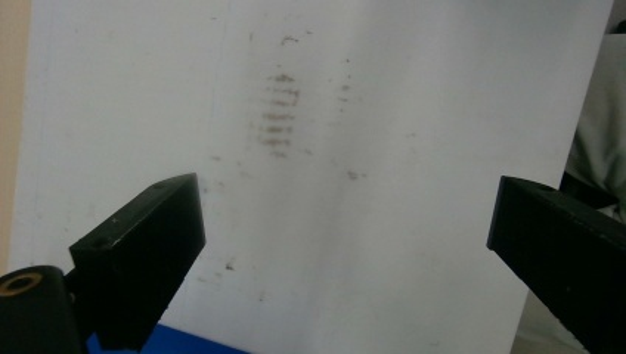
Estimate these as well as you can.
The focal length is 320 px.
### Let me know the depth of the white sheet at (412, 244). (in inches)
~11 inches.

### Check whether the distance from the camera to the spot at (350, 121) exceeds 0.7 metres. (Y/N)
N.

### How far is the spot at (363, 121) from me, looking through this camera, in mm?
~274 millimetres.

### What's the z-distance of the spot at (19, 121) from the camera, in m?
~0.33 metres.

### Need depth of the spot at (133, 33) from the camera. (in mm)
~301 millimetres.

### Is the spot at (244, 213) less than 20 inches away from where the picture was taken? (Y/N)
Y.

